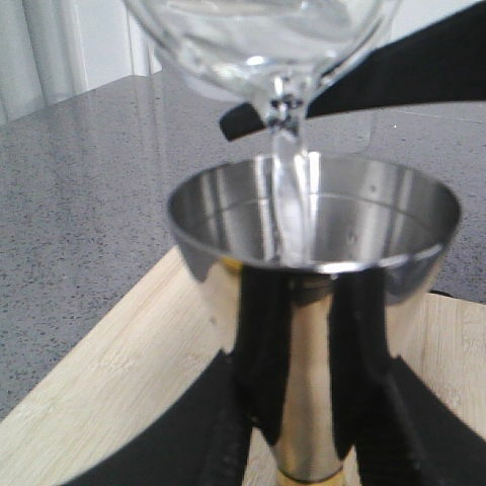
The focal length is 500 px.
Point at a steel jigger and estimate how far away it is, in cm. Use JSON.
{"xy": [313, 331], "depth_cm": 7.0}
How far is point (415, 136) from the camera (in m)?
0.66
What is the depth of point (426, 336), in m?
0.29
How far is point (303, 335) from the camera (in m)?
0.07
